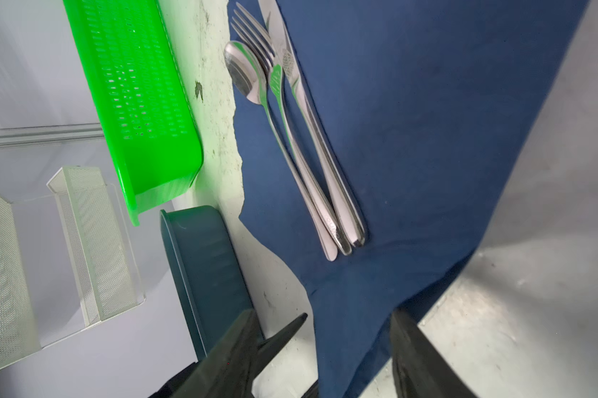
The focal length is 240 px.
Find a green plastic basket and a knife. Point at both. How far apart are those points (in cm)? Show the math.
Green plastic basket: pixel (111, 4), depth: about 29.5 cm
Knife: pixel (340, 194), depth: about 13.4 cm
Offset across the image: about 34.2 cm
Depth offset = 29.5 - 13.4 = 16.1 cm
Straight-line distance = sqrt(offset across the image^2 + depth offset^2) = sqrt(34.2^2 + 16.1^2) = 37.8 cm
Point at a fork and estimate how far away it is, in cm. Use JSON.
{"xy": [252, 32], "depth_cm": 16.6}
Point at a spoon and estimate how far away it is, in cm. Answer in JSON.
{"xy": [247, 74], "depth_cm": 17.1}
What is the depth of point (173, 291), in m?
0.680
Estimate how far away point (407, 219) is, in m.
0.107
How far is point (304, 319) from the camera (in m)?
0.171
